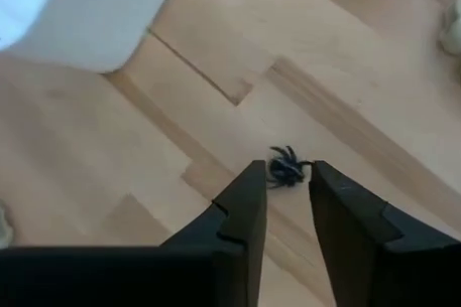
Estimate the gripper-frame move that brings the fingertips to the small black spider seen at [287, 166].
0.003 m right, then 0.037 m down, then 0.078 m forward

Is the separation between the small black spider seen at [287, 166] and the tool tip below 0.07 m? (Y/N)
N

